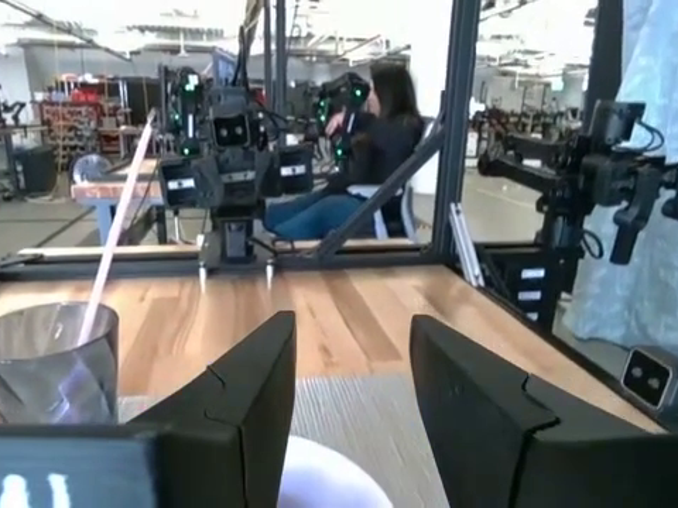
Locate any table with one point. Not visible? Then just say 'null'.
column 339, row 329

